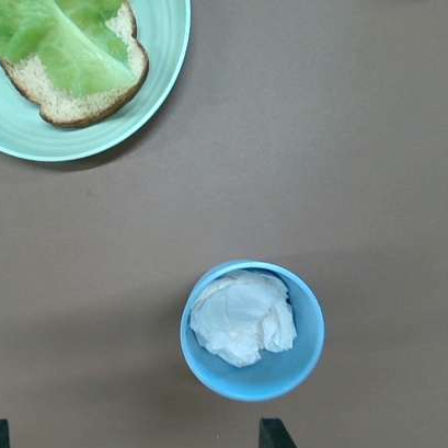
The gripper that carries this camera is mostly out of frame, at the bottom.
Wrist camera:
[INFO] fingers to the light-blue cup forward along the approach axis: 10 centimetres
[INFO] lateral correction for the light-blue cup: right 8 centimetres
